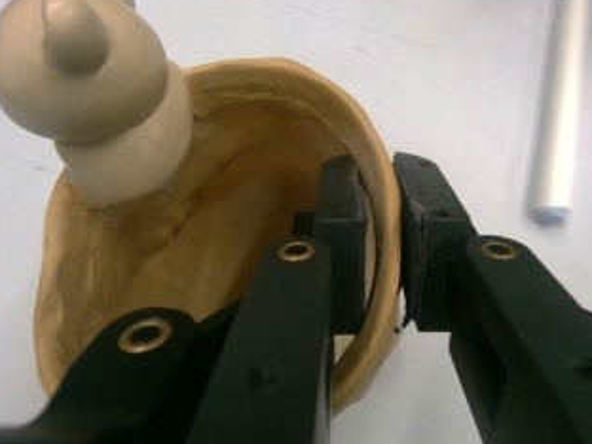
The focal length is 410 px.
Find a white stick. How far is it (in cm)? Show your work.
Position in the image: (553, 173)
Opposite edges: (544, 105), (578, 108)
Size in pixels = sqrt((578 - 544)^2 + (108 - 105)^2) = 34 px
Real size: about 1.5 cm
Depth = focal length * real size / size in pixels = 410 * 1.5 / 34 = 18.1 cm
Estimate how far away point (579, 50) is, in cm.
19.7
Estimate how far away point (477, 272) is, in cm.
6.8
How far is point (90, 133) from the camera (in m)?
0.063
